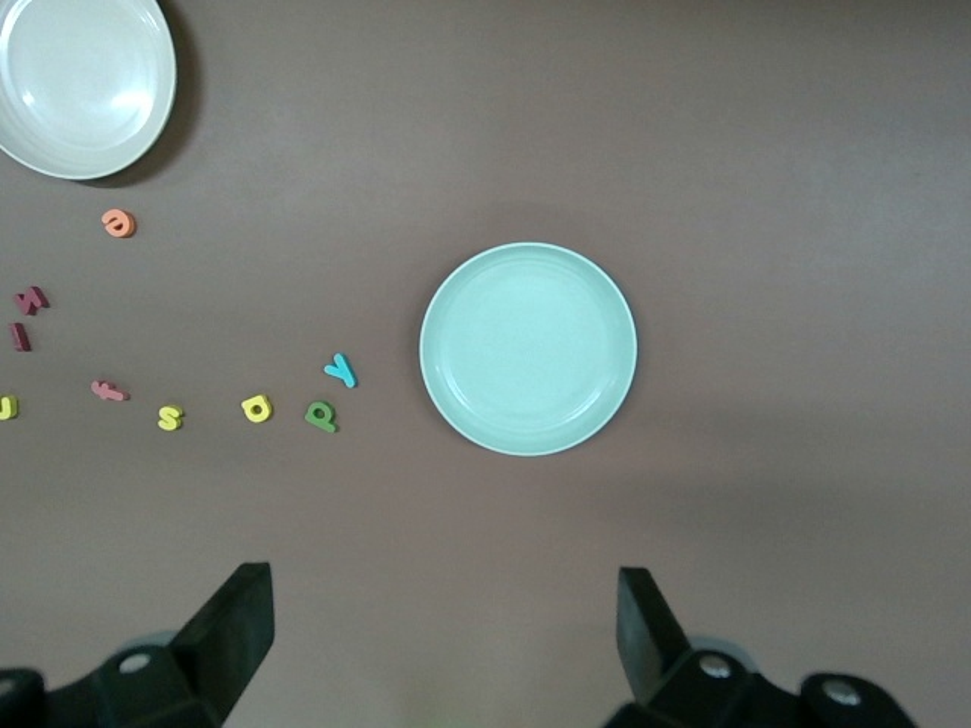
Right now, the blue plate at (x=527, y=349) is 16.0 in from the gripper tips.
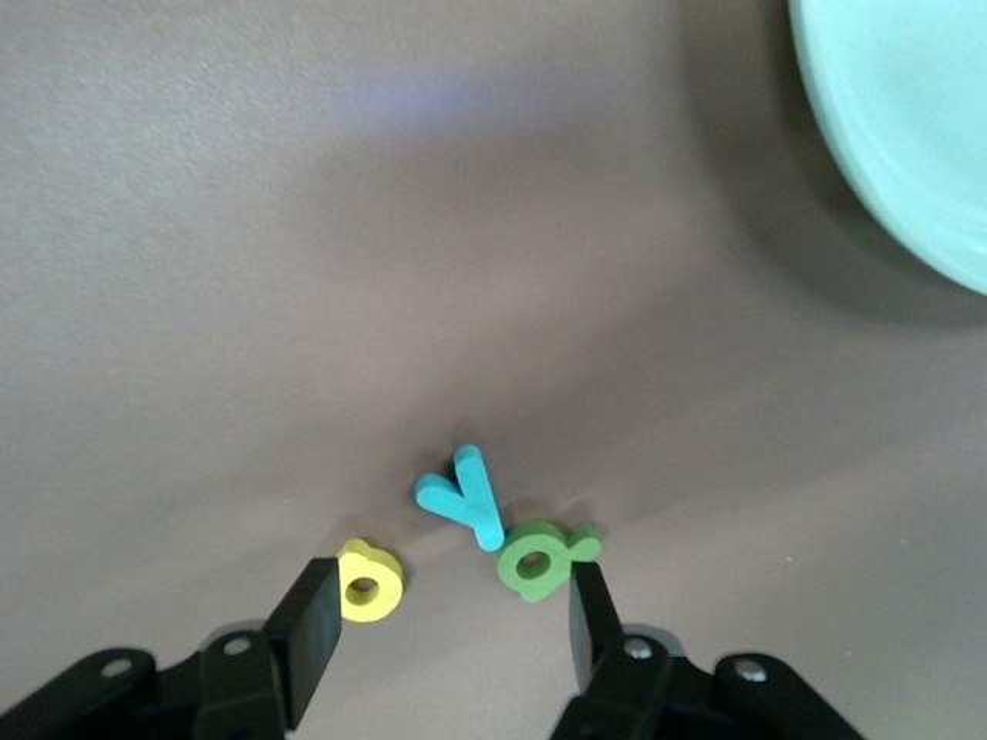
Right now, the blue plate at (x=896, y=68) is 7.0 in from the gripper tips.
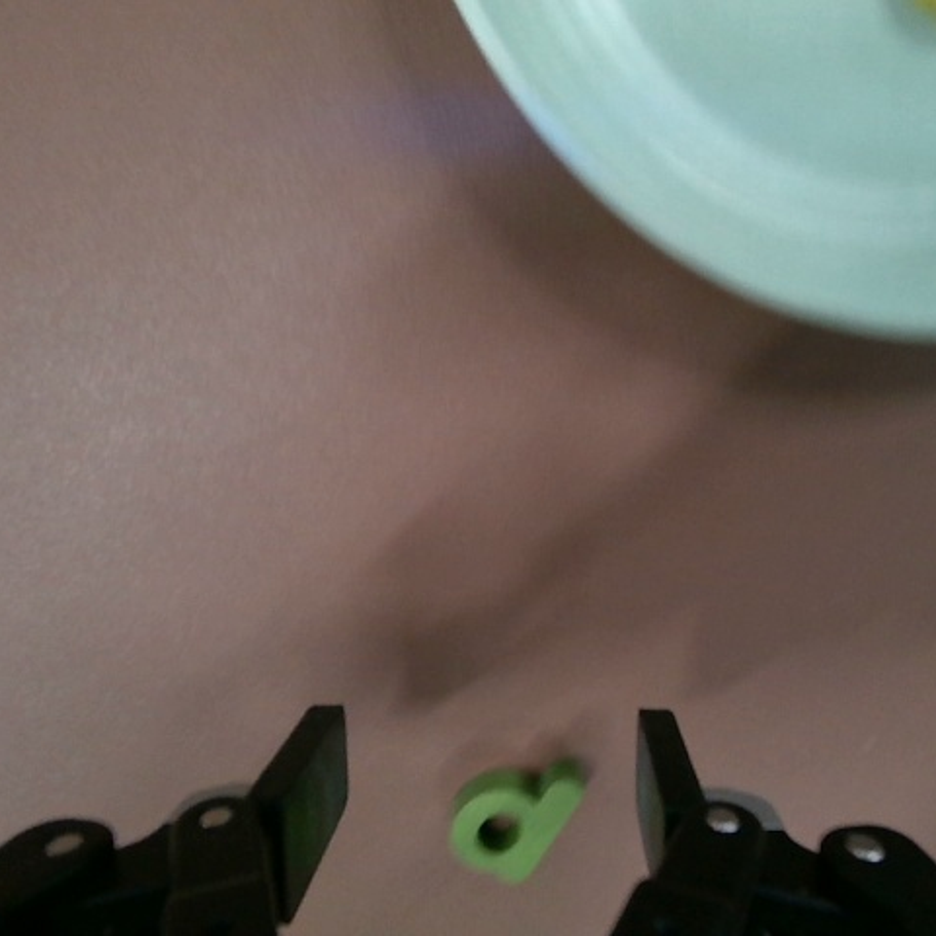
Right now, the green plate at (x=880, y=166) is 5.7 in from the gripper tips.
